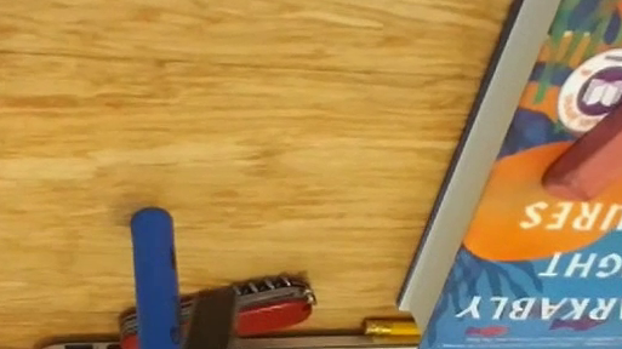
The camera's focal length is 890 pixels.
The Euclidean distance from the point at (117, 18) to the marker at (157, 291) measures 0.102 m.
Between the point at (222, 275) and the marker at (157, 291), the object deeper in the scene is the point at (222, 275).
From where the picture was taken, the point at (117, 18) is about 0.316 m away.
Seen from the camera, the point at (100, 19) lies at a depth of 0.315 m.
